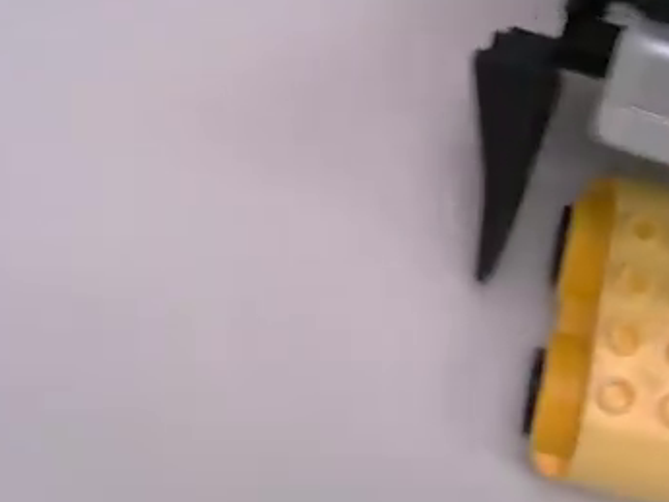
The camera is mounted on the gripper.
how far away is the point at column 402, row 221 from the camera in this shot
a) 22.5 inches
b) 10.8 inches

b) 10.8 inches

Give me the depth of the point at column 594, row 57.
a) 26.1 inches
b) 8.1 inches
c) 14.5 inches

b) 8.1 inches

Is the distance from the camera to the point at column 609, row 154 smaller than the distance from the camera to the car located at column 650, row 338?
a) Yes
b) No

b) No

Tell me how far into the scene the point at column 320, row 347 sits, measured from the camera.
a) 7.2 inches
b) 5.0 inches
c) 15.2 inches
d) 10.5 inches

d) 10.5 inches

